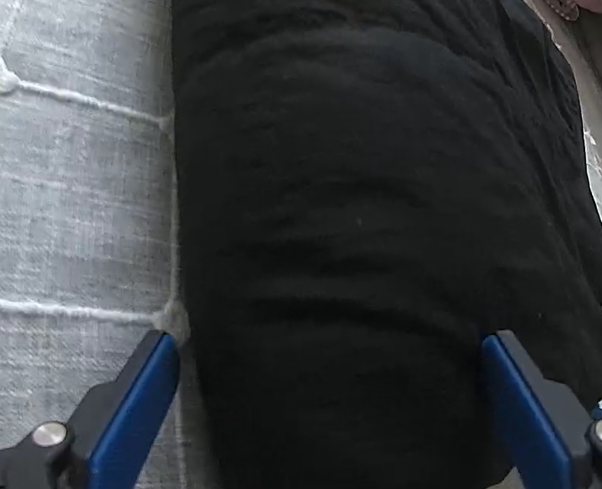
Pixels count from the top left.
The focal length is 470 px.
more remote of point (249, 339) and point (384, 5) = Point (384, 5).
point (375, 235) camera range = 4 in.
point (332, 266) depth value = 4 in.
